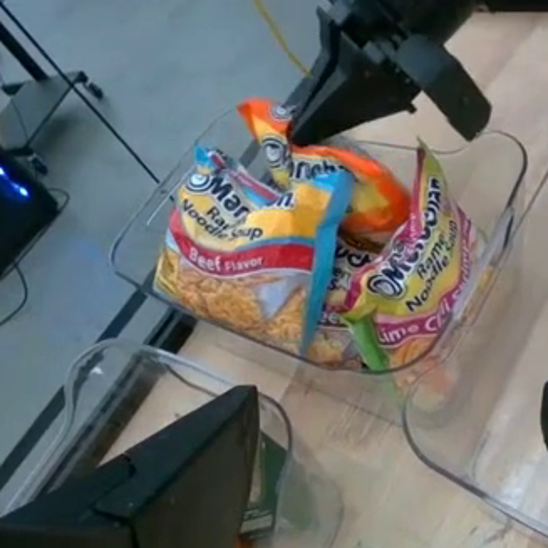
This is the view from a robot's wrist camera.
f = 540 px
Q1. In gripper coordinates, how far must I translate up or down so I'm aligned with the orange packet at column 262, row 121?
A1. 4.7 centimeters up

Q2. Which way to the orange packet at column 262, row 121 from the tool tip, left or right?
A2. left

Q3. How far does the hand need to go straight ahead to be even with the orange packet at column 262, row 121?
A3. ~29.0 centimeters

